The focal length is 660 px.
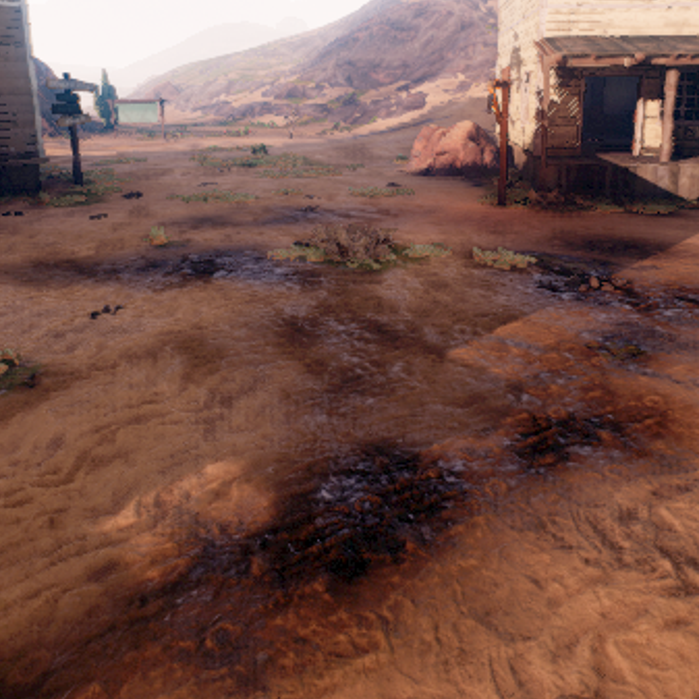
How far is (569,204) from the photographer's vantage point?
587 inches

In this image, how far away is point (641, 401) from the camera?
6.41 m

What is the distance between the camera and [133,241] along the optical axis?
12855 millimetres

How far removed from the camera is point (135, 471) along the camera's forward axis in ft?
18.2

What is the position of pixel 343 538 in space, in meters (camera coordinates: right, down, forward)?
(-0.03, 1.21, 4.72)

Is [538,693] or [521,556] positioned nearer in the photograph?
[538,693]

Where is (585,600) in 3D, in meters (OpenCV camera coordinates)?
(1.39, 1.42, 4.13)

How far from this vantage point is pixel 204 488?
210 inches

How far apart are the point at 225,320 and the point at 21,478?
11.3ft

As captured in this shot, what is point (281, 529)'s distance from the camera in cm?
485

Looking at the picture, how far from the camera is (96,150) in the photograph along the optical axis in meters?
30.5

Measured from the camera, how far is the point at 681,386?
665 centimetres

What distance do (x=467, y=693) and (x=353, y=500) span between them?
1.71 m

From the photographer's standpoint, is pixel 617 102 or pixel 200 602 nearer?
pixel 200 602

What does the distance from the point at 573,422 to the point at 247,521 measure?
2.99m

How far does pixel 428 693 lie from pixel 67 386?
4696mm

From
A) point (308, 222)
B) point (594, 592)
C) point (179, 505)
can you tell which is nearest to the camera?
point (594, 592)

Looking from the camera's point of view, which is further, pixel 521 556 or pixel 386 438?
pixel 386 438

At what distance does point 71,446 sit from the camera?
5.92 m

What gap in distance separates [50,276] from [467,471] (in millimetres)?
7976

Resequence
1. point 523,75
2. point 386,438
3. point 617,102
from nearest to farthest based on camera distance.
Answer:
point 386,438 → point 523,75 → point 617,102

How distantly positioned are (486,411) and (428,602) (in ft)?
7.97

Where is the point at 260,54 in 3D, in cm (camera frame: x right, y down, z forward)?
(-1026, -3400, 7221)
